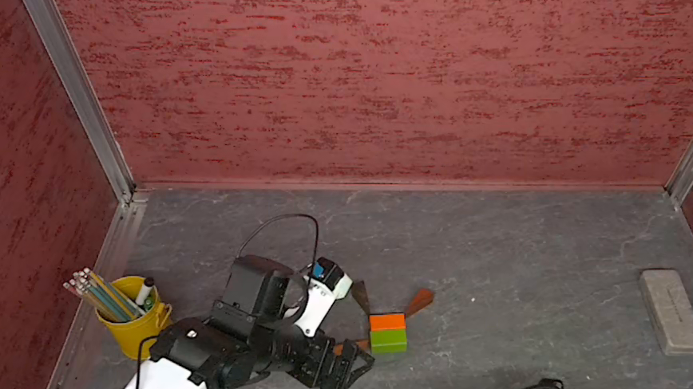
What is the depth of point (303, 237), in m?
1.152
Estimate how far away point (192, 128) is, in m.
1.152
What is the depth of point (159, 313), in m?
0.921
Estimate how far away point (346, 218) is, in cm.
118.5
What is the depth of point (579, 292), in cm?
107.0
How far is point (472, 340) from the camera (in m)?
1.009
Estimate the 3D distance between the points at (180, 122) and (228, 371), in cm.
73.5
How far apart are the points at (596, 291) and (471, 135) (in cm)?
38.1
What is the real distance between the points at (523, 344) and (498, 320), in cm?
6.0
